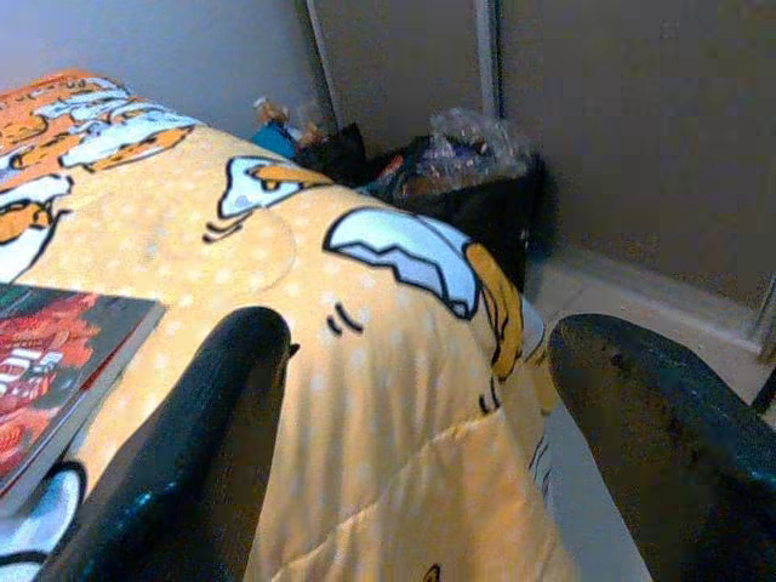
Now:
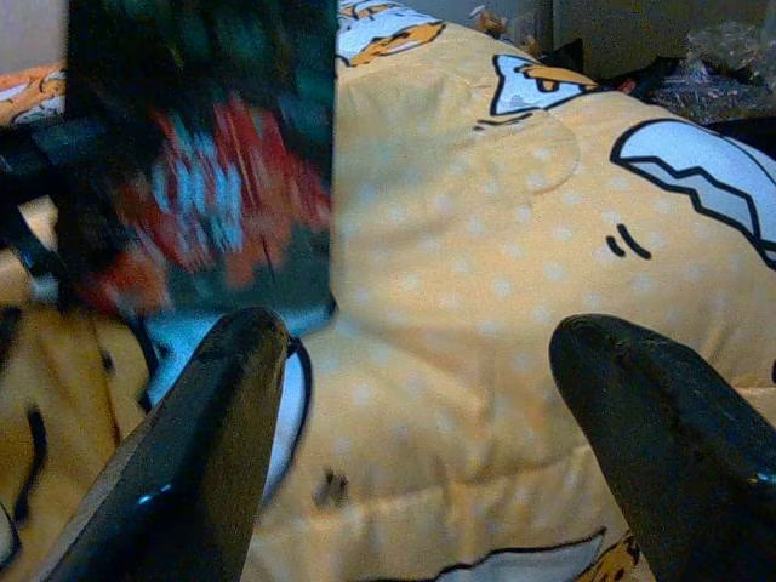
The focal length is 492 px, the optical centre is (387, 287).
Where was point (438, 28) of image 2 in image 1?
[183, 133]
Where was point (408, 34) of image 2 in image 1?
[154, 140]
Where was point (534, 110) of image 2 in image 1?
[256, 210]
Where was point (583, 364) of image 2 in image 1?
on the gripper
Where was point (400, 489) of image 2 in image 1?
out of view
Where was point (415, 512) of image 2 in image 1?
out of view
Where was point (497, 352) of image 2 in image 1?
hidden
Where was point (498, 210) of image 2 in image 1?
[219, 312]
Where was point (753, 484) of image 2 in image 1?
on the gripper
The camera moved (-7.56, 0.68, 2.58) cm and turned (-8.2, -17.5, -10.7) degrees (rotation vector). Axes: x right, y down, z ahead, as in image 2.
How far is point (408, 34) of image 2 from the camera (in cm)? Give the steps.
Match in image 1: (154, 140)
Lens distortion: small
Without the rotation = (154, 140) rotated by (8.2, 17.5, 10.7) degrees = (347, 49)
Disparity in x = 347 − 408 = -61 px
Pixels from centre = 347 − 387 = -40 px
Depth = (focal length × move right − pixels from centre × move ahead) ÷ disparity = (492 × (-7.56) − (-40) × 2.58) ÷ (-61) = (-3719.52 − (-103.2)) ÷ (-61) = -3616.32 ÷ (-61) = 59.3 cm
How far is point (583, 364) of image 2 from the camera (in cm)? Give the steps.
Match in image 1: it moves with the camera, so can't triangulate
Depth ≈ 9.3 cm
